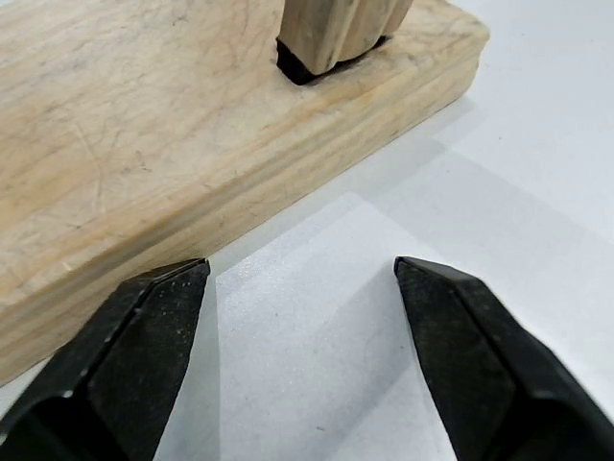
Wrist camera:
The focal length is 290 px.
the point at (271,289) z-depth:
9.9 cm.
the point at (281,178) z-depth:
10.1 cm.
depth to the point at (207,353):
9.1 cm.
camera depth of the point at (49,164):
8.7 cm.
